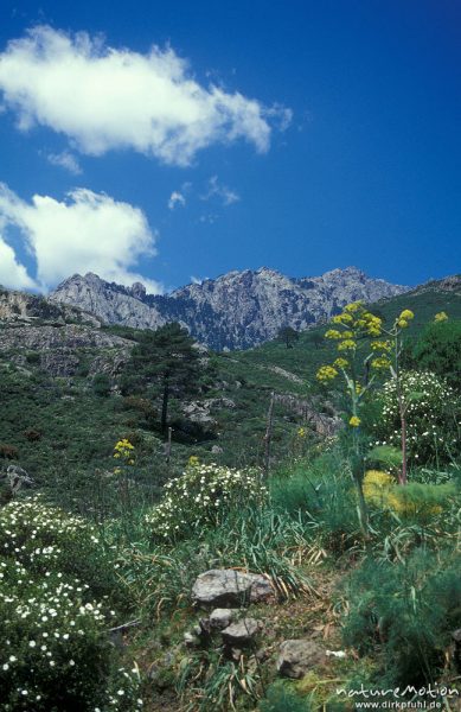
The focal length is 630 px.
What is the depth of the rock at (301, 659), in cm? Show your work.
Edge pixels: (277, 658), (325, 658)
Actual size ≈ 33.6 cm
Size in the image = 325 − 277 = 48 px
Distance = focal length × actual size / size in the image = 630 × 33.6 / 48 = 441.0 cm
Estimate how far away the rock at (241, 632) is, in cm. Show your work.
Edge pixels: (222, 639), (260, 622)
Actual size ≈ 31.2 cm
Size in the image = √((260 − 222)² + (639 − 622)²) = 42 px
Distance = focal length × actual size / size in the image = 630 × 31.2 / 42 = 468.0 cm
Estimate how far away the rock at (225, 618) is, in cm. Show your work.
Edge pixels: (209, 616), (237, 616)
Actual size ≈ 22.1 cm
Size in the image = 237 − 209 = 28 px
Distance = focal length × actual size / size in the image = 630 × 22.1 / 28 = 497.2 cm
